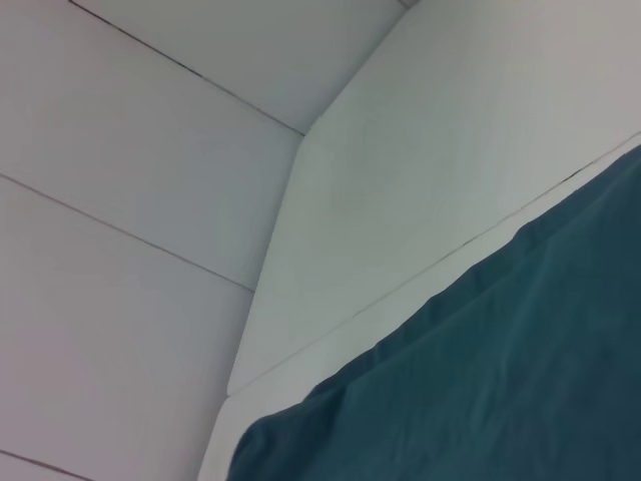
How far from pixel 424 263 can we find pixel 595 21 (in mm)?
251

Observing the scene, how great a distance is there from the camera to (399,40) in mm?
1009

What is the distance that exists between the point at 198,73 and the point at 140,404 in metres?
0.63

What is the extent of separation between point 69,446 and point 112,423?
66mm

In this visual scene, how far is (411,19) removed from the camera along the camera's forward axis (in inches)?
39.51

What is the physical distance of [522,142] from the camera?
0.52 meters

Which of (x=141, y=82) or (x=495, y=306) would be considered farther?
(x=141, y=82)

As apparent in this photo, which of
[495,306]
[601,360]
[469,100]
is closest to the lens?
[601,360]

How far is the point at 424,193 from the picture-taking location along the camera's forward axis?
65.2 centimetres

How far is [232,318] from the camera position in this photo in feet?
3.56

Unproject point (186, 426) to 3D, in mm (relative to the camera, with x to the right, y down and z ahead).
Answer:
(-225, 294, 983)

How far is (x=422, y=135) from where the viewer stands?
733mm

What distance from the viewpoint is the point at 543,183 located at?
46.7cm

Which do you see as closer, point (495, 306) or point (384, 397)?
point (495, 306)

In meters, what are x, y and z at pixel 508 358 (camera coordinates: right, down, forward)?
(0.122, 0.077, 0.410)

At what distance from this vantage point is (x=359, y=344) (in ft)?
2.06

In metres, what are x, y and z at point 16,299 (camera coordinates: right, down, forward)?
(-0.466, 0.083, 0.921)

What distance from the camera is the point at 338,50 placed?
112.5cm

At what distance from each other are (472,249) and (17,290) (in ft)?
2.37

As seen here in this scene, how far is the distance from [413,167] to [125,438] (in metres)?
0.60

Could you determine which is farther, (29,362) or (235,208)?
(235,208)

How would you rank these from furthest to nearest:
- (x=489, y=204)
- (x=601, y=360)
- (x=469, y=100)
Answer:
(x=469, y=100) → (x=489, y=204) → (x=601, y=360)

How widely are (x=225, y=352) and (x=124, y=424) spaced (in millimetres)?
199
